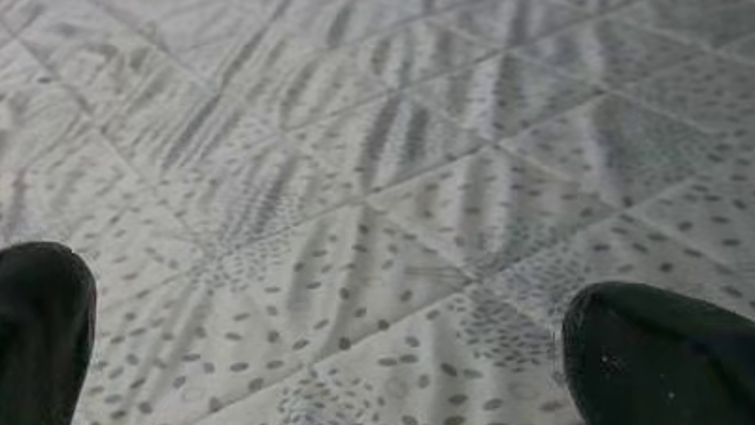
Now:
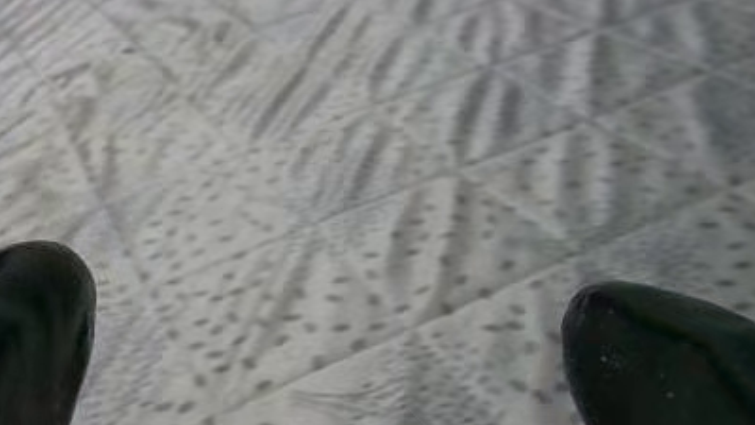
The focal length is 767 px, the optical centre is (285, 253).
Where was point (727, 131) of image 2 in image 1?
[622, 151]
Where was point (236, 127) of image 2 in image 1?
[147, 158]
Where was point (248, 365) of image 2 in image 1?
[144, 410]
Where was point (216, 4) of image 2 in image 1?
[134, 30]
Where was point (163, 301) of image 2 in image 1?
hidden
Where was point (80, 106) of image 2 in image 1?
out of view
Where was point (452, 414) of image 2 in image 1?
out of view
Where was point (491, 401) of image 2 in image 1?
out of view
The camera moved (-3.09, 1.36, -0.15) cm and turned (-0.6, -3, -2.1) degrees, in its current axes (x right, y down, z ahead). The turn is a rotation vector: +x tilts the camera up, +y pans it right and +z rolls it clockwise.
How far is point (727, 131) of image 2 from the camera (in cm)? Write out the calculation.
Same point in image 1: (622, 151)
Lens distortion: small
Corrected for the turn = (622, 151) rotated by (0.6, 3, 2.1) degrees = (675, 154)
Shift in x = 675 - 727 = -52 px
Pixels from centre = 675 - 285 = 390 px
Depth = (focal length · move right - pixels from centre · move ahead) / shift = (767 · (-3.09) - 390 · (-0.15)) / (-52) = (-2370.03 - (-58.5)) / (-52) = -2311.53 / (-52) = 44.5 cm
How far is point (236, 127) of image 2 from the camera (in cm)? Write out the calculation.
Same point in image 1: (147, 158)
Lens distortion: small
Corrected for the turn = (147, 158) rotated by (0.6, 3, 2.1) degrees = (192, 146)
Shift in x = 192 - 236 = -44 px
Pixels from centre = 192 - 285 = -93 px
Depth = (focal length · move right - pixels from centre · move ahead) / shift = (767 · (-3.09) - (-93) · (-0.15)) / (-44) = (-2370.03 - 13.95) / (-44) = -2383.98 / (-44) = 54.2 cm
